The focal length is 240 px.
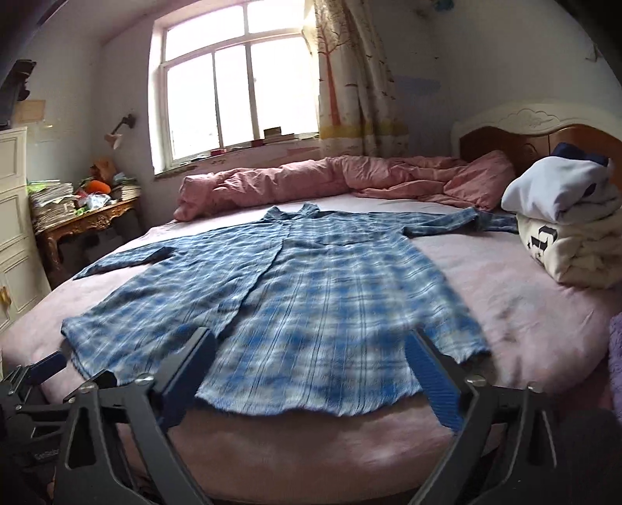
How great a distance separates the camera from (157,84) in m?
1.228

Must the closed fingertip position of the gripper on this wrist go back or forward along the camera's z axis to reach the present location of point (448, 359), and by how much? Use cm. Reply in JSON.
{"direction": "back", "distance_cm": 5.2}

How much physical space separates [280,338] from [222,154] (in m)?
1.530

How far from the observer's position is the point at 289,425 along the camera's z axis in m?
0.141

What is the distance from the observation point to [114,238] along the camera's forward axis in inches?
52.88

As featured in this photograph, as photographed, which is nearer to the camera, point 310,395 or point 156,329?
point 310,395

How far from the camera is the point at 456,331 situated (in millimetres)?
176

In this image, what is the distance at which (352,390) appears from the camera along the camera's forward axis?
0.538ft

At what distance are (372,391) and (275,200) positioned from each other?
43.95 inches

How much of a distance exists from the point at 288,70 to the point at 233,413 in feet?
6.372

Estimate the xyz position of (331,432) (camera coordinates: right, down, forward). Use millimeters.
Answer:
(14, 120, 136)

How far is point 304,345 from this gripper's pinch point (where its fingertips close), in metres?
0.091

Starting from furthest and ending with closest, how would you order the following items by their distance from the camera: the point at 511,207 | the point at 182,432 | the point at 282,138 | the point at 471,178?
the point at 282,138 > the point at 471,178 > the point at 511,207 > the point at 182,432

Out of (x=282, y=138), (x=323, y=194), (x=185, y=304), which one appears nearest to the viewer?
(x=185, y=304)

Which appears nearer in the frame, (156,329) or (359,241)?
(156,329)

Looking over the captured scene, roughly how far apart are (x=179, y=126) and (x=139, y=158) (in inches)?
16.11

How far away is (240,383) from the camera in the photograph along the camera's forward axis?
17.0cm

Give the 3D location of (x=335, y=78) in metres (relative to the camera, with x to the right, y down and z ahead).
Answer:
(0.147, -1.099, 1.118)

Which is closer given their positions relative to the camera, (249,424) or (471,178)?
(249,424)

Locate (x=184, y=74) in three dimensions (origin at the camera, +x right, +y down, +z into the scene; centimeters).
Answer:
(-102.5, -151.5, 127.5)

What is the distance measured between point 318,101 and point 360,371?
152.2 cm

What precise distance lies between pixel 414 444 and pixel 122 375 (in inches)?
10.55

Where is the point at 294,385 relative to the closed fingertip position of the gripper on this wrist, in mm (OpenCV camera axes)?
(-13, 58, 34)

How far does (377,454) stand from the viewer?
11.9 centimetres

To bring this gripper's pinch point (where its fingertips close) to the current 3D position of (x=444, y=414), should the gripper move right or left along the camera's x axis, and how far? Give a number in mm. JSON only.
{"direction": "right", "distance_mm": 45}

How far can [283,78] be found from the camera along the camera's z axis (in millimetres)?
1369

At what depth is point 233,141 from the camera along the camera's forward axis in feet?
5.024
